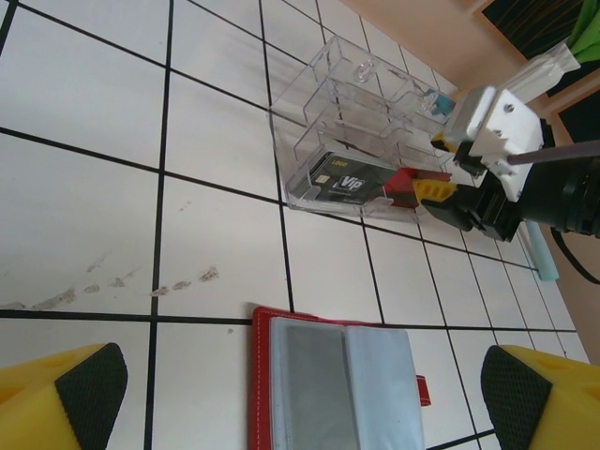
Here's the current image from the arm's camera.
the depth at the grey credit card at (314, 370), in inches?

Around 9.9 inches.

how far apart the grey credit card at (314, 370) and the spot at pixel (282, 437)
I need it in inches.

Around 1.8 inches.

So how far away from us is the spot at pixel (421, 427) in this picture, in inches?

Around 11.1 inches.

